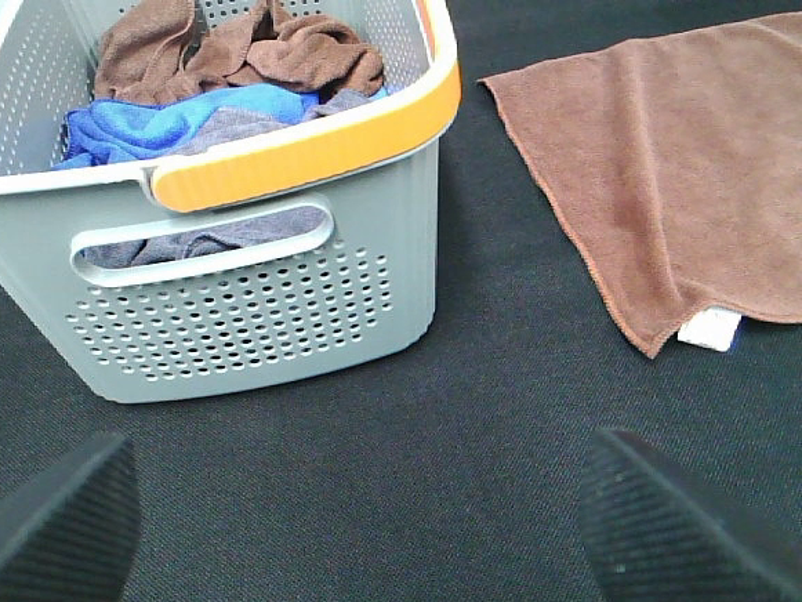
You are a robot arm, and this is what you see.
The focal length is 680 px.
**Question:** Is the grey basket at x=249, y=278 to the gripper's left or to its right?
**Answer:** Should be left.

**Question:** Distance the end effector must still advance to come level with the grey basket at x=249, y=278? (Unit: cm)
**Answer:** It's 22.8 centimeters.

